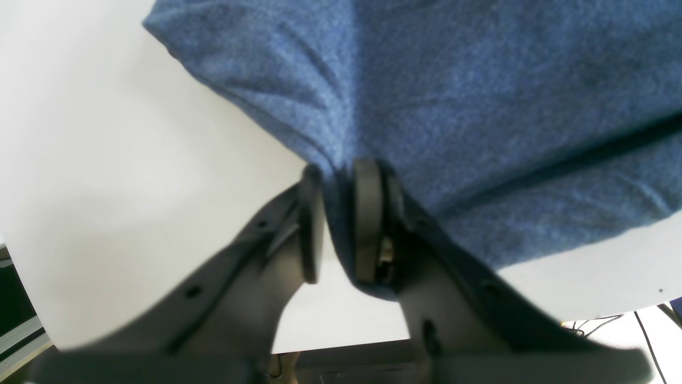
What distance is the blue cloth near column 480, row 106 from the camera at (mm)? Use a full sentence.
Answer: Judging by eye, the blue cloth near column 480, row 106 is 137 mm from the camera.
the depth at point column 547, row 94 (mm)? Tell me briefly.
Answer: Point column 547, row 94 is at a depth of 131 mm.
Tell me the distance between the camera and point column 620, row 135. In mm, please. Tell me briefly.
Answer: The depth of point column 620, row 135 is 127 mm.
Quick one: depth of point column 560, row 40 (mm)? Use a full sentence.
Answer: Seen from the camera, point column 560, row 40 lies at a depth of 126 mm.
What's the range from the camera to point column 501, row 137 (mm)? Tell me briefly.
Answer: The depth at point column 501, row 137 is 137 mm.
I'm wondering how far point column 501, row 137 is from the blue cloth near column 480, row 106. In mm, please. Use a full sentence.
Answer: The distance of the blue cloth near column 480, row 106 from point column 501, row 137 is about 18 mm.
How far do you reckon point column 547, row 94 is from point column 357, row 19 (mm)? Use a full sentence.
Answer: The real-world distance between point column 547, row 94 and point column 357, row 19 is approximately 95 mm.
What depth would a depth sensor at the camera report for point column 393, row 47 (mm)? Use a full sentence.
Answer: Relative to the camera, point column 393, row 47 sits at a depth of 139 mm.
